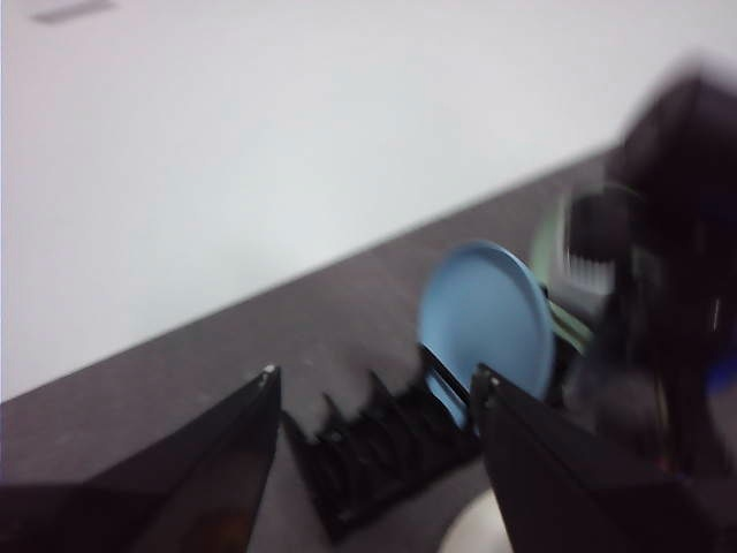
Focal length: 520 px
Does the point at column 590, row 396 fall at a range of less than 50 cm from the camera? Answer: Yes
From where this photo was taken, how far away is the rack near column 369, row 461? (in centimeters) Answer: 54.4 cm
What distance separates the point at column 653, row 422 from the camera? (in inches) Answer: 9.2 in
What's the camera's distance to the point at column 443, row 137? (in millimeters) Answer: 896 mm
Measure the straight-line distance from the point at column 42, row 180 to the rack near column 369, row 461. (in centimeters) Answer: 55.7 cm
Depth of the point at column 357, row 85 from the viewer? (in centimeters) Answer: 79.8 cm
